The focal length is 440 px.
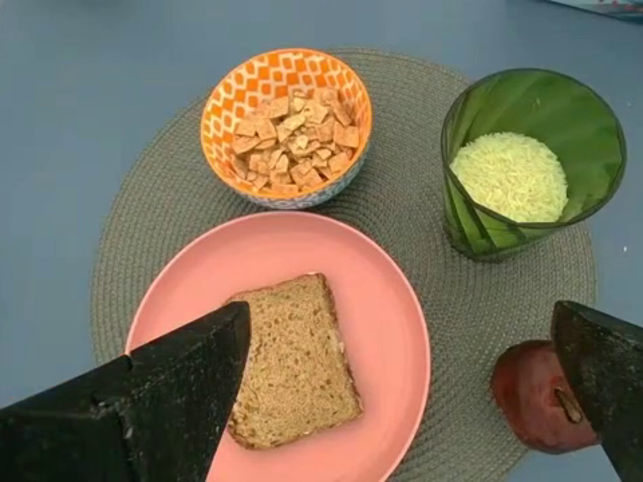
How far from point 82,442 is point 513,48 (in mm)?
400

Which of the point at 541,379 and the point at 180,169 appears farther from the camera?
the point at 180,169

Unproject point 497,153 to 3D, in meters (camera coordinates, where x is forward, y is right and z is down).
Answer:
(0.257, 0.108, -0.054)

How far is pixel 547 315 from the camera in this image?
0.929 ft

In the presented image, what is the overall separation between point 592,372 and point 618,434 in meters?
0.01

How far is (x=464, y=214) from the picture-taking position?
223mm

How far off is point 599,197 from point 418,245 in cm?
13.3

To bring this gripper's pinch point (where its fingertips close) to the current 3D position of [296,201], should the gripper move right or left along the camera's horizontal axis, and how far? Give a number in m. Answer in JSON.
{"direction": "left", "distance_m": 0.035}

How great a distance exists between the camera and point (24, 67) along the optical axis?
425mm

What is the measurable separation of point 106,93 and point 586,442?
1.451ft

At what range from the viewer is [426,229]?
1.035 ft

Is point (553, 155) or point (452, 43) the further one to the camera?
point (452, 43)

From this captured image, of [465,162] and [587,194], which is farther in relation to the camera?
[465,162]

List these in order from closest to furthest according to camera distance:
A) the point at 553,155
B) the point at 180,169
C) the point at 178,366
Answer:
the point at 178,366
the point at 553,155
the point at 180,169

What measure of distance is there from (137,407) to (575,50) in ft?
1.35

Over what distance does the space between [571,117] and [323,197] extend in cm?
15.5

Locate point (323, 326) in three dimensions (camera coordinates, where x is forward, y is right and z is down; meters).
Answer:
(0.291, 0.002, 0.057)

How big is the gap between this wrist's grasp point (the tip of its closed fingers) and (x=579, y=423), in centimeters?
15.6

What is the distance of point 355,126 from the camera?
313 mm

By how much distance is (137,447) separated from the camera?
6.4 cm

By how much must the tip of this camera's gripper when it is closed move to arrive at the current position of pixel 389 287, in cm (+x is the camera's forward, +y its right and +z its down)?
(18.0, 2.6, 1.2)

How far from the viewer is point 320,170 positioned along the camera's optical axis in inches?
12.22

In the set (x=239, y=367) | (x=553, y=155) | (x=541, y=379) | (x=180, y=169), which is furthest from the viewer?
(x=180, y=169)

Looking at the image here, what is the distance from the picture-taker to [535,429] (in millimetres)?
206

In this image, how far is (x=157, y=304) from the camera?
0.30 m

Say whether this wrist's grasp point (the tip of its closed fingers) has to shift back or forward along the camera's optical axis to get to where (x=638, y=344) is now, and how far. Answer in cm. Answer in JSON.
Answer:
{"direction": "back", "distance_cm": 3.4}

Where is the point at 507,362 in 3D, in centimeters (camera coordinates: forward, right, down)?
(23.2, 10.4, 6.8)
